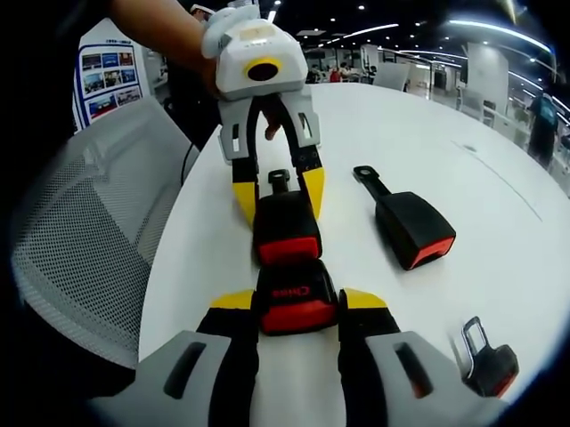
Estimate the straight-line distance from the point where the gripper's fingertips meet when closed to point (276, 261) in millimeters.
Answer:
29

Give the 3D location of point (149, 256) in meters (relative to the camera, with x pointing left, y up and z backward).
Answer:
(0.199, -0.066, -0.203)

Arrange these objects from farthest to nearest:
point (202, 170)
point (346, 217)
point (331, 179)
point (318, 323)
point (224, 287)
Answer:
point (202, 170), point (331, 179), point (346, 217), point (224, 287), point (318, 323)

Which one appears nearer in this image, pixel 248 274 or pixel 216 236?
pixel 248 274

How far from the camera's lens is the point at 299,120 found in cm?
16.5

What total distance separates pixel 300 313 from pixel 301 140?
14.6 cm

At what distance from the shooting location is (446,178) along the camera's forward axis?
0.696 feet

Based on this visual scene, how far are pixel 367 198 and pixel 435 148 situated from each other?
0.859ft

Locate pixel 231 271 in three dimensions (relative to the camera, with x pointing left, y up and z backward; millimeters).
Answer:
(52, -54, -152)

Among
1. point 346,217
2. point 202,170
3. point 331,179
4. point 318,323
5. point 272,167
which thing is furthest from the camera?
point 202,170

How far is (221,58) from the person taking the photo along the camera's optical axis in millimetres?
98

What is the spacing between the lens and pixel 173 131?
1.081ft

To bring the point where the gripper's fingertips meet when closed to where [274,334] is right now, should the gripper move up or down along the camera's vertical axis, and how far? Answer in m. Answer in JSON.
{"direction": "down", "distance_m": 0.019}

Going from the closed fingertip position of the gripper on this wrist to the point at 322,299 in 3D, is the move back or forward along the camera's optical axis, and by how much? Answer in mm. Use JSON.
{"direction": "back", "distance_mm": 25}

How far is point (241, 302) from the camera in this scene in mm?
89

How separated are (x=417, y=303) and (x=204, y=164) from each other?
39.4 centimetres

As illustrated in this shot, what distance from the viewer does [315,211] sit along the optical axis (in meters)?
0.186

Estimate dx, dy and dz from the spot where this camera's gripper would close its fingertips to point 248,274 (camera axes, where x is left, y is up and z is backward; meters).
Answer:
(0.039, 0.007, -0.023)

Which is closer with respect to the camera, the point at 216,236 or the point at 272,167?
the point at 216,236

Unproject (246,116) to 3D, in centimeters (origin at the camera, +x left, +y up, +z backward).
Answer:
(4.2, 8.8, -15.9)

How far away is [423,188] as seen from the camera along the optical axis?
202 millimetres

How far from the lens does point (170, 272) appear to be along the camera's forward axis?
0.154 metres

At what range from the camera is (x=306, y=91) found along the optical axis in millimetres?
156

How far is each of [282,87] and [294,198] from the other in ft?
0.334

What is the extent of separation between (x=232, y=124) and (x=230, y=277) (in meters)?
0.140

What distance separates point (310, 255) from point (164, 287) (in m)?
0.143

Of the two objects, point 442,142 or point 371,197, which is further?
point 442,142
